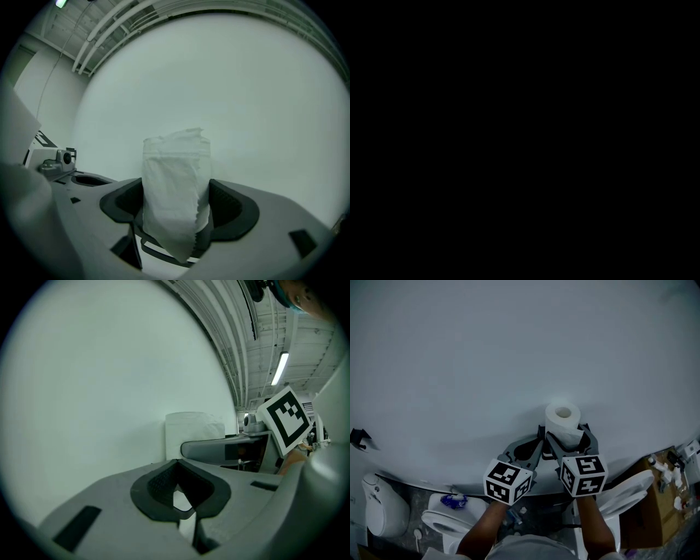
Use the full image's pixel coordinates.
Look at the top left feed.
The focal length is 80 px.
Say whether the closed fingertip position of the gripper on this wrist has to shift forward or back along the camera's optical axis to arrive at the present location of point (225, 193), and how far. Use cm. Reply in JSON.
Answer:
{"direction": "back", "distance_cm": 5.6}

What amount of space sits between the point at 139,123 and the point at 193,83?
6.96 inches

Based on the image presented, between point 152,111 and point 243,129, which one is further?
point 152,111

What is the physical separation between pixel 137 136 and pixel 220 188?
208 millimetres

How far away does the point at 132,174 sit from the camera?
19.1cm

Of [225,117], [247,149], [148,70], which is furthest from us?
[148,70]

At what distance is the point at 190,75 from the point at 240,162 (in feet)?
0.781

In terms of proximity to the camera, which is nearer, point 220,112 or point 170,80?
point 220,112

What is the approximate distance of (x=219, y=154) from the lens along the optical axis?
0.457 ft

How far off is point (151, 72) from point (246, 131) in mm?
339

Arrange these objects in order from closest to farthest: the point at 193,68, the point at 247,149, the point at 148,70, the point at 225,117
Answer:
the point at 247,149 → the point at 225,117 → the point at 193,68 → the point at 148,70

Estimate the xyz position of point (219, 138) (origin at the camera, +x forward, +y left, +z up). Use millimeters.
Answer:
(144, -84, 1)

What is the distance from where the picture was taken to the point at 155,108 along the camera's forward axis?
20.7 centimetres

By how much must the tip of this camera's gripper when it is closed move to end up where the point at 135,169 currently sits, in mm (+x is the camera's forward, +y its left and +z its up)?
(84, 94, -26)

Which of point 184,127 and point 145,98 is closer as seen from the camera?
point 184,127

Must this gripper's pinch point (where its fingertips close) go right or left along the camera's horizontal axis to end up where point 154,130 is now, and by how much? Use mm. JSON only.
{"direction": "left", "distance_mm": 45}

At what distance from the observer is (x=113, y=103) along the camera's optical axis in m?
0.275

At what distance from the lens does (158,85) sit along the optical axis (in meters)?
0.222

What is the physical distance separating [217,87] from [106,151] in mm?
380

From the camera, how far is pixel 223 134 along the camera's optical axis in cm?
14.3

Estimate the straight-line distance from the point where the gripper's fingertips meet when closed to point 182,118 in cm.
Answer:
12.2

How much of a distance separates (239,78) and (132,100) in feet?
1.040

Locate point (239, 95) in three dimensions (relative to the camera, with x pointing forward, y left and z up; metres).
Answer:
(0.142, -0.140, 0.096)

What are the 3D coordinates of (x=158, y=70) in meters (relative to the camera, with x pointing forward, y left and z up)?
(0.239, 0.061, 0.242)

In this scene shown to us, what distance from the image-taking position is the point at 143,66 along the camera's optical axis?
0.277 m

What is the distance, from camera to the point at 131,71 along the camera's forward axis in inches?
11.72

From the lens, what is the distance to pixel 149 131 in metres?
0.199
